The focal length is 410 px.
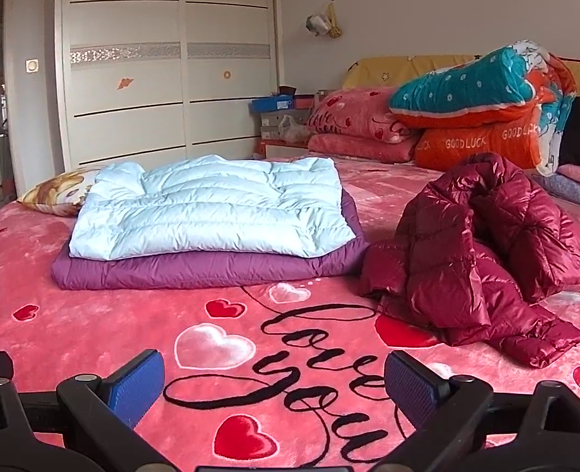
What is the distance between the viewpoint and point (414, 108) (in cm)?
144.4

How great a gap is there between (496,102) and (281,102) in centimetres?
173.8

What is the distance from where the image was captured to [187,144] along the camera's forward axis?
257.7cm

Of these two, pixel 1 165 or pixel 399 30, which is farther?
pixel 1 165

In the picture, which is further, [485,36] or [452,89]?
[485,36]

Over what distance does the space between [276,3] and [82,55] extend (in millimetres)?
1476

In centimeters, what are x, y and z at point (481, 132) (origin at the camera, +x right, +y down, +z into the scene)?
(64.8, -36.0, 123.1)

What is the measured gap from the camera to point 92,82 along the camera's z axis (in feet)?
6.89

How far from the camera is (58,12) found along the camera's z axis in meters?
1.84

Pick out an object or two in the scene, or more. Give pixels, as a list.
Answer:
- crumpled dark red puffer jacket (480, 251)
- light blue puffer jacket (213, 207)
- pink bed (136, 317)

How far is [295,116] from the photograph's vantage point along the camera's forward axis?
2.54 m

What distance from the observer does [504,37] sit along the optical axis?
1529mm

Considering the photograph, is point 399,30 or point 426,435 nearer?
point 426,435

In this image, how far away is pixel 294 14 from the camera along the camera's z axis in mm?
2616

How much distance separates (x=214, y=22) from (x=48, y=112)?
127.2 cm

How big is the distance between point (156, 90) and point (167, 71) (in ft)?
0.48

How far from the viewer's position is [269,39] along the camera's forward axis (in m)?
2.75

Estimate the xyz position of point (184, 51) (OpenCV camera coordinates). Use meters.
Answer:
(-0.684, -1.226, 2.395)
